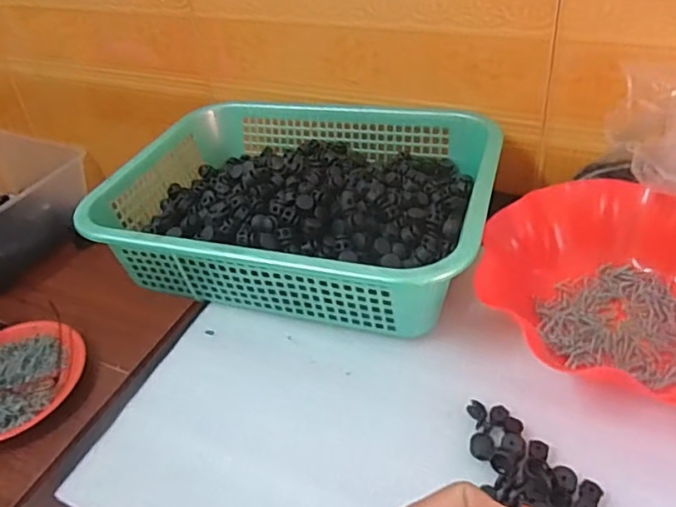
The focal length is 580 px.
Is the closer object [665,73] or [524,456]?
[524,456]

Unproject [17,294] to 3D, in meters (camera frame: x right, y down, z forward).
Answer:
(-0.526, 0.064, 0.946)

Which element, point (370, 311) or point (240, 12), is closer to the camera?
point (370, 311)

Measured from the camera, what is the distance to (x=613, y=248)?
554 millimetres

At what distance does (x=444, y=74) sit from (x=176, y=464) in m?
0.465

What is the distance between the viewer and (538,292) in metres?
0.546

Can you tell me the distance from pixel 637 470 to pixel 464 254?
184 mm

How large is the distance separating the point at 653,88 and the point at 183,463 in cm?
49.0

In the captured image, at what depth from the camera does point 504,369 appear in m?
0.489

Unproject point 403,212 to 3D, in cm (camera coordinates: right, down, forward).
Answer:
(6.1, -4.1, 55.8)

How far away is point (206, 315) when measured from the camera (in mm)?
566

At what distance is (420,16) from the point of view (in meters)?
0.608

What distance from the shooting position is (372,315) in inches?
19.94

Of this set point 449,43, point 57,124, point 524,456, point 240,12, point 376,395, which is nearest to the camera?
point 524,456

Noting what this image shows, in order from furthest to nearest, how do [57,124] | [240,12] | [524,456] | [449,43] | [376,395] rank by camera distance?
[57,124]
[240,12]
[449,43]
[376,395]
[524,456]

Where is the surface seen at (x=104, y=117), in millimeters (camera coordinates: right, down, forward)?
(-443, -258, 1063)

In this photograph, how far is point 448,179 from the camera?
651 mm

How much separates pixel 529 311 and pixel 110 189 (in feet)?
1.415

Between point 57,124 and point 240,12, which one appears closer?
point 240,12

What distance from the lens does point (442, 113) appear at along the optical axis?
661 millimetres

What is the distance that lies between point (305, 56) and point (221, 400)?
1.430ft

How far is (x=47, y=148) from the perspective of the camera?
1.252m

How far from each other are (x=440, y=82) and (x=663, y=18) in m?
0.217
